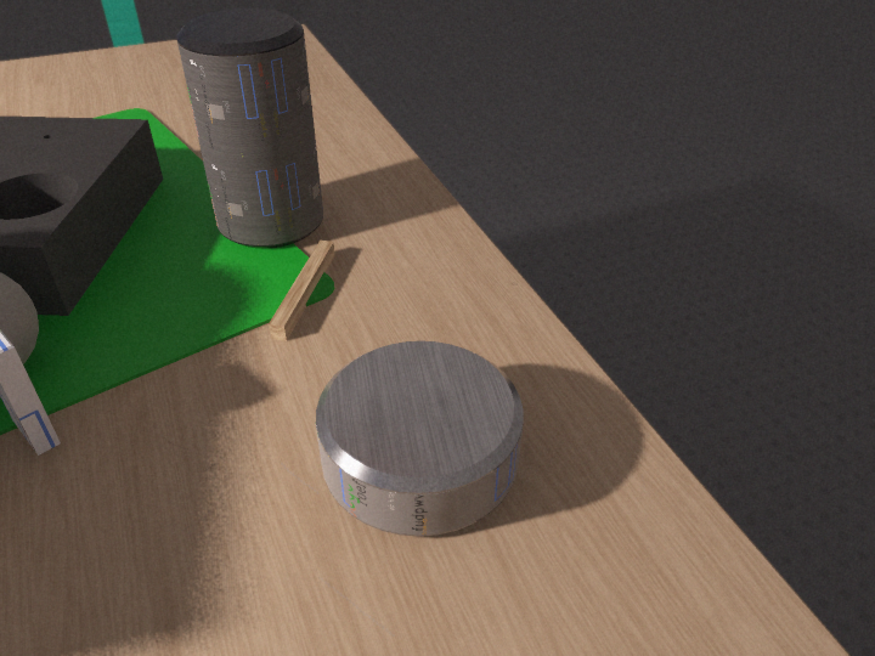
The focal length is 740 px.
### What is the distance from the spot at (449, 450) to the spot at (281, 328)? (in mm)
137

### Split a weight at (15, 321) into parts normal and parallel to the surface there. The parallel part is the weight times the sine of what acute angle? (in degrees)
75

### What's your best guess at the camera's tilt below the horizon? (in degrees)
40

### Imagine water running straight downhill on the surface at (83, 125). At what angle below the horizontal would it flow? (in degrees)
0

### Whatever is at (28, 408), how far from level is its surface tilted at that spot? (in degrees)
90

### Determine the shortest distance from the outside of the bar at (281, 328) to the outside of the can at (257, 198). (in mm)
14

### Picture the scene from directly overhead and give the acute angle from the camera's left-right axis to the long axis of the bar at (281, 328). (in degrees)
78

